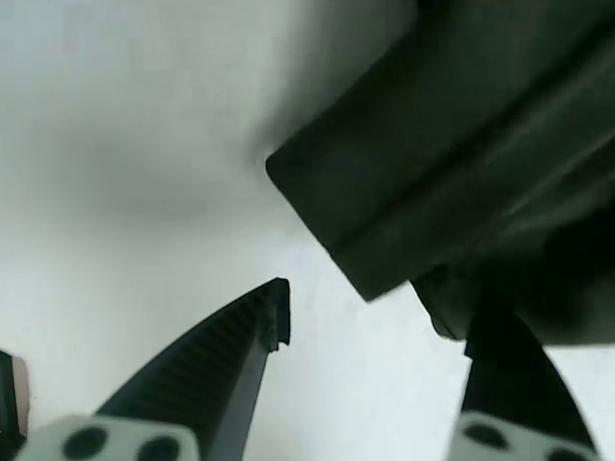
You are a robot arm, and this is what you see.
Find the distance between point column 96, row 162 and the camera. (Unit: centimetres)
14.3
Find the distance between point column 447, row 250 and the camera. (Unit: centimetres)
11.5
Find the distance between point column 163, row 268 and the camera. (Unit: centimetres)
16.5
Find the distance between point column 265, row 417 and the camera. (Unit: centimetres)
20.9
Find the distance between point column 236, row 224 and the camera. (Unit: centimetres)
15.4
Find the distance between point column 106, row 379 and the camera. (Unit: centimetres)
19.7
